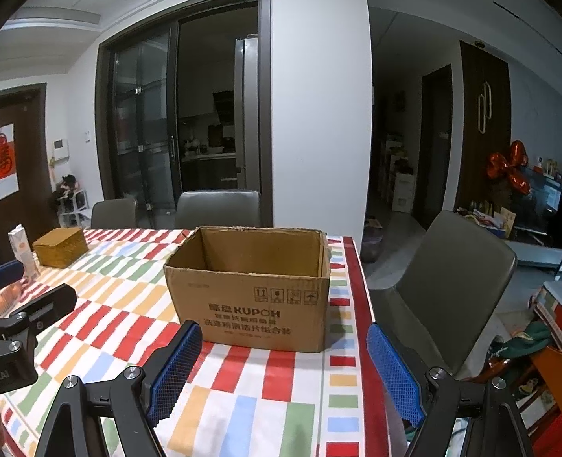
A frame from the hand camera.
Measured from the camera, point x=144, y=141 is 1.65 metres away.
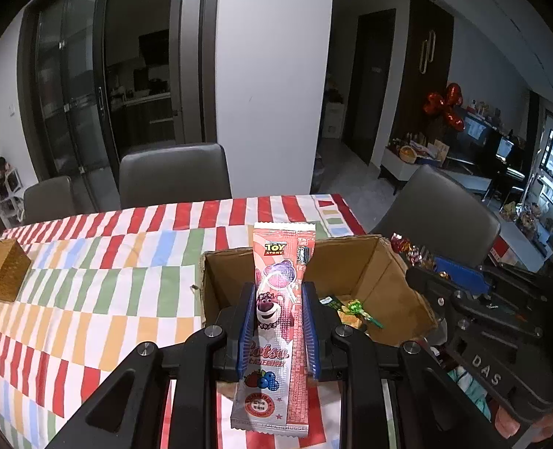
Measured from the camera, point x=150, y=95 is 2.54 metres away.
